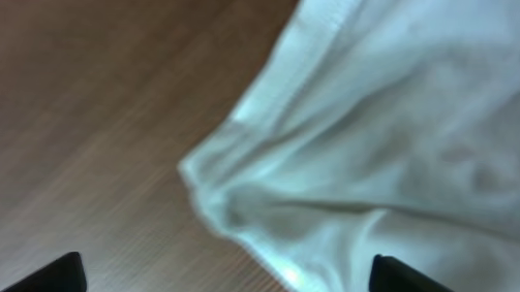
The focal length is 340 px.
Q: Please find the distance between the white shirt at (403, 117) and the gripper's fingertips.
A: 0.087 m
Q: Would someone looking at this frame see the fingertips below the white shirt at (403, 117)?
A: yes
